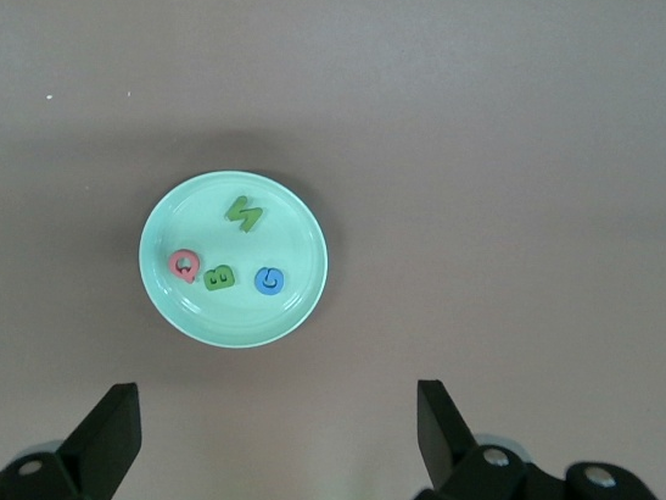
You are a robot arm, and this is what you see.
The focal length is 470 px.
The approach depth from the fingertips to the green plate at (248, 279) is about 36 centimetres.
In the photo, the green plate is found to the left of the gripper.
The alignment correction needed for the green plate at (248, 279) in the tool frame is 5 centimetres left and 5 centimetres down.
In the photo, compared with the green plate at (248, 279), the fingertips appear lower.
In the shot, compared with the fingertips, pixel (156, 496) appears lower.
